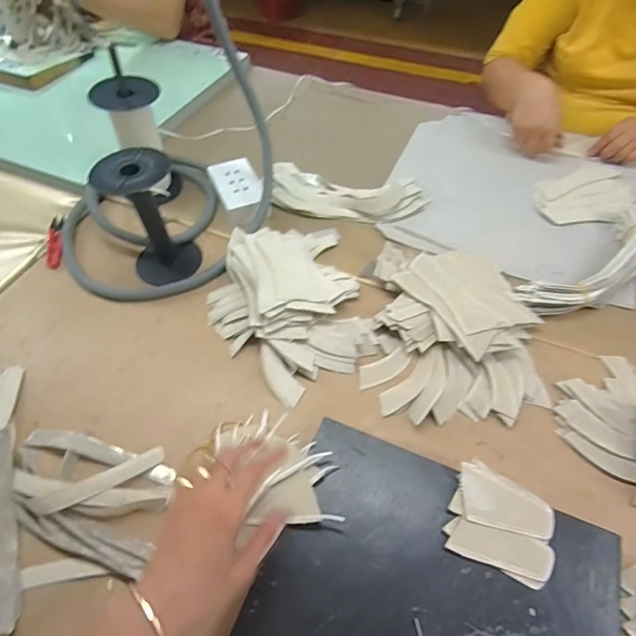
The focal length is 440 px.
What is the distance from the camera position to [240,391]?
0.533 meters

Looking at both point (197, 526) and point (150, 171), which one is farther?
point (150, 171)

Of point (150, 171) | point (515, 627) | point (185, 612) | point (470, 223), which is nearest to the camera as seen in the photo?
point (185, 612)

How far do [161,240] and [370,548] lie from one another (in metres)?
0.471

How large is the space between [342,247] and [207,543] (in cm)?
46.7

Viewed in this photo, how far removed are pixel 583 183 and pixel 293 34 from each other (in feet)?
6.980

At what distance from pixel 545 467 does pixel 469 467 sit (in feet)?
0.317

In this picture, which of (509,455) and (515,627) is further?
(509,455)

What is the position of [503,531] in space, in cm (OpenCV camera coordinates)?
(17.4, 20.0, 41.3)

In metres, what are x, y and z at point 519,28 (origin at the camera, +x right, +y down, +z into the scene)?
(0.382, -0.550, 0.834)

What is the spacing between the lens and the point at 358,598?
1.277ft

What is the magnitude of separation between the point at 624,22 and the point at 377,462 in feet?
2.735

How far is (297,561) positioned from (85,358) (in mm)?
359

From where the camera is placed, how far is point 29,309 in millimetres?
600

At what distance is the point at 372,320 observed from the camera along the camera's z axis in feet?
1.914

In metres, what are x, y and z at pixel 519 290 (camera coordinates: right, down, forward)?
(0.277, -0.038, 0.604)

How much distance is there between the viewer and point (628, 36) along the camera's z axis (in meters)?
0.743

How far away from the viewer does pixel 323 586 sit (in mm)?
395

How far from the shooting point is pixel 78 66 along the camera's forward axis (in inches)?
35.54

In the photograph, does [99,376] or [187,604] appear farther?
[99,376]

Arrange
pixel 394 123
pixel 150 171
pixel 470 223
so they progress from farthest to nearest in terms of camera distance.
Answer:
pixel 394 123
pixel 470 223
pixel 150 171

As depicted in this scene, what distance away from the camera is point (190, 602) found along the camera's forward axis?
0.296 meters

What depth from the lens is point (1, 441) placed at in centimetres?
45.9
